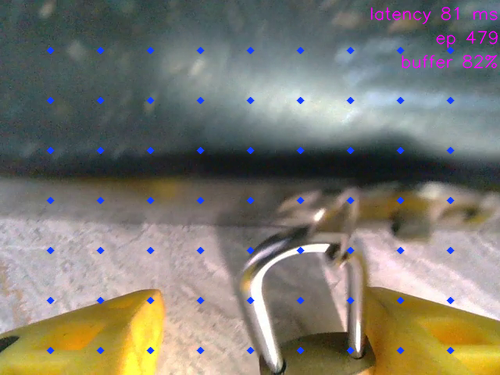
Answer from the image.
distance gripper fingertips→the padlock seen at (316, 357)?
about 2.2 centimeters
